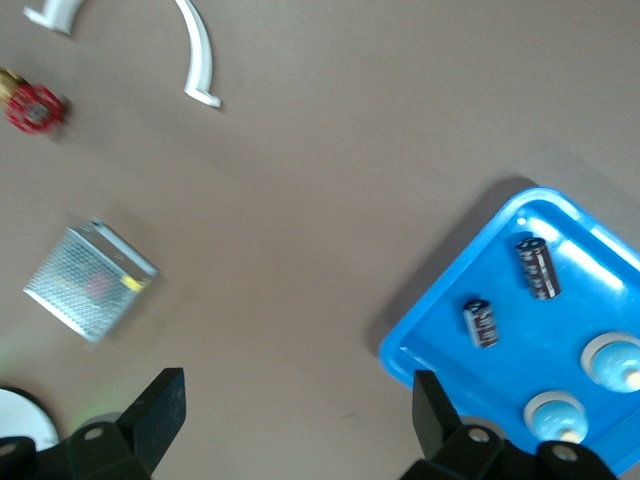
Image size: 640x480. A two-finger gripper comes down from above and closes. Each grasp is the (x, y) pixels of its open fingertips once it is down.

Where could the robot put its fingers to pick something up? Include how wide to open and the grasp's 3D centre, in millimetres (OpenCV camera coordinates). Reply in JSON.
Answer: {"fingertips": [[456, 324], [500, 313]], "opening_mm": 49, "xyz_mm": [177, 85, 441]}

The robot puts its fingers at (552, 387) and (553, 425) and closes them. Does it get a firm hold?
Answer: Yes

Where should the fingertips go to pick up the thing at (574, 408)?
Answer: [[515, 401], [588, 421]]

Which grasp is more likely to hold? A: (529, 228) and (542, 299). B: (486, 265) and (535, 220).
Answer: A

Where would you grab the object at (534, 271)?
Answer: [[510, 273], [557, 258]]

